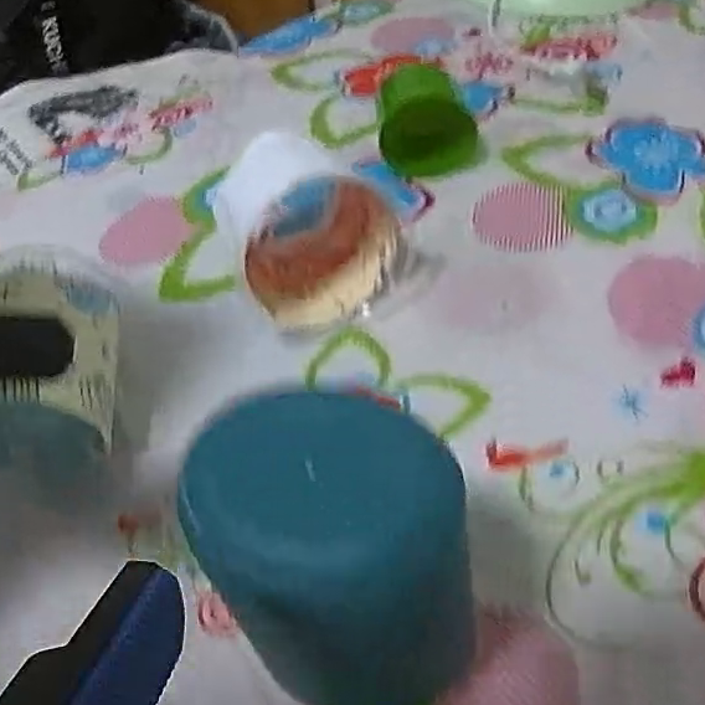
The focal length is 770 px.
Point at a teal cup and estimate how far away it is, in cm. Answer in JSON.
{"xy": [333, 551], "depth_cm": 14.5}
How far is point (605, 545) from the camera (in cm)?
26.1
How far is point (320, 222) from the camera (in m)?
0.355
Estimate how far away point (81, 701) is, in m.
0.079
